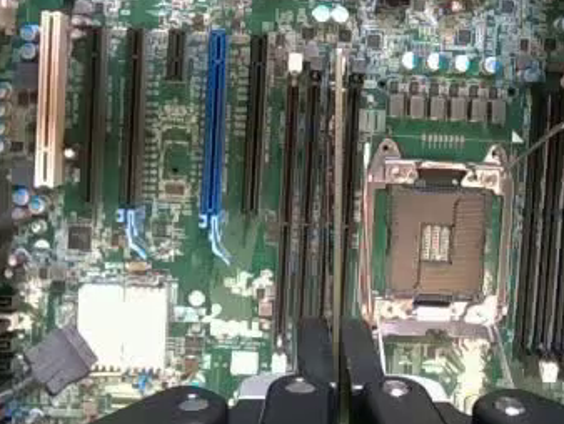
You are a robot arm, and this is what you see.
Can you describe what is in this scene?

The view looks down on a green computer motherboard covered with small components. There is a square CPU socket on the right, long dark slots on both sides of it, and more slots on the left, including a blue one and a whitish one. Black gripper fingers reach in from the bottom edge.

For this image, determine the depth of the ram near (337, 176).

~0.33 m

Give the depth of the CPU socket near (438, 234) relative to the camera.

~0.34 m

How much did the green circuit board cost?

I can't tell its price from the photo.

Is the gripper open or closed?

Closed on a thin upright piece.

